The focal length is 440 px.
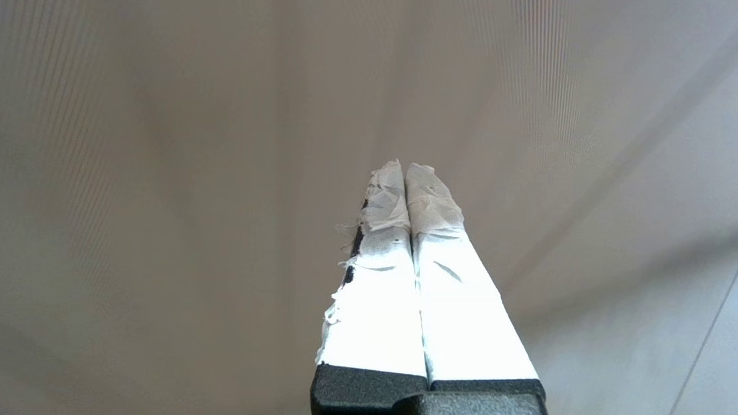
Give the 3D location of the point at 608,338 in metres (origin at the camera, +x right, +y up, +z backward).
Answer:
(0.475, -0.260, -0.857)

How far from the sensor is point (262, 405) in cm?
71.4

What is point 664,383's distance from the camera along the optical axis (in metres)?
0.819

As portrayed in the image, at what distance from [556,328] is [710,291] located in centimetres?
41.4

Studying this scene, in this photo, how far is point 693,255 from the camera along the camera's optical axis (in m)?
1.016

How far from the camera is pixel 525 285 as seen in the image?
0.760 metres

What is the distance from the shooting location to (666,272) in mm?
974

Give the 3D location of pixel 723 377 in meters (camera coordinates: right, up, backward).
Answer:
(0.697, -0.334, -0.848)

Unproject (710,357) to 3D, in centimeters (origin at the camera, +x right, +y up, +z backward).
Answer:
(68.9, -30.2, -86.9)

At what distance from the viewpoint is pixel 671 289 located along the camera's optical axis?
0.949 metres

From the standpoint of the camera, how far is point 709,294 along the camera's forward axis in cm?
95.9

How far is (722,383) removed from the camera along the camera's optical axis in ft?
2.749

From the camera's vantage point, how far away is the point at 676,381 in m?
0.825
